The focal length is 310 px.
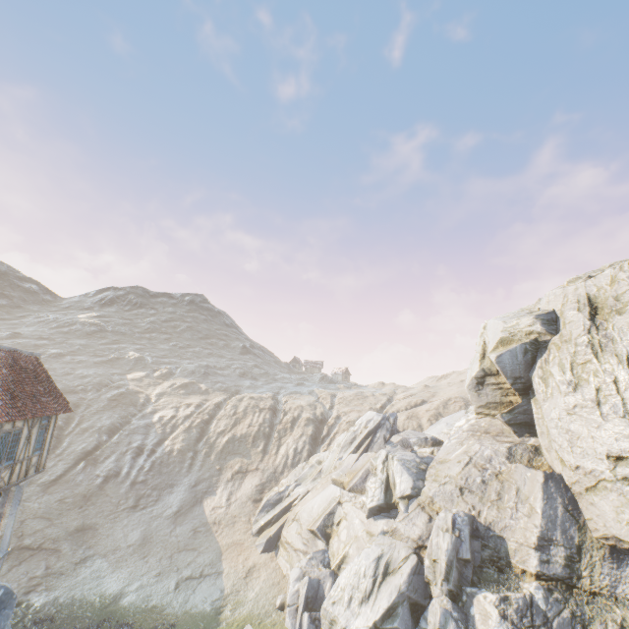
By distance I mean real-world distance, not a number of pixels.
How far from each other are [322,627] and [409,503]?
28.6 feet

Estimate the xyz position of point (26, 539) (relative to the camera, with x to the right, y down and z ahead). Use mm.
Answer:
(-22643, 17628, 24688)

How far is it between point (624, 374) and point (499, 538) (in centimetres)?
1068

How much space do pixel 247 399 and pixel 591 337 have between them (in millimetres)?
47039

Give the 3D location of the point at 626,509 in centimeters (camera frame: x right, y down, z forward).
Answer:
(1358, 849, 1369)

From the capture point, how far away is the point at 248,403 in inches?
2052

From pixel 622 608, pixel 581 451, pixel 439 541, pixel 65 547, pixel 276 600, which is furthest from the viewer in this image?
pixel 65 547

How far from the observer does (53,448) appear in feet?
117

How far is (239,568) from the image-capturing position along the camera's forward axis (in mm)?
24203

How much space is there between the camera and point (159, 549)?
26.0 meters

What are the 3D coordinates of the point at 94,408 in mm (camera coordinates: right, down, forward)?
(-31255, 13355, 44750)

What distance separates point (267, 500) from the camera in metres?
31.6

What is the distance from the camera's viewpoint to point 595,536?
15055 millimetres

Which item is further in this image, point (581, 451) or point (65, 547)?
point (65, 547)

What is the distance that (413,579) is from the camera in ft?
56.6

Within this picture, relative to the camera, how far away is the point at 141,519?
95.3 feet

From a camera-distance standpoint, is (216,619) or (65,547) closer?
(216,619)

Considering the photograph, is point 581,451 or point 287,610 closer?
point 581,451

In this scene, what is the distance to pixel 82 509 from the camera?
28859 millimetres

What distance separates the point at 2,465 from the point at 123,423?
34336 millimetres

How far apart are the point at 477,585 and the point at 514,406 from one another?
1115 cm

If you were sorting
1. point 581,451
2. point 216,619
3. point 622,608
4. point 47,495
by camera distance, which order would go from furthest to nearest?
point 47,495 → point 216,619 → point 581,451 → point 622,608

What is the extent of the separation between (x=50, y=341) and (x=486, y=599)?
273 ft
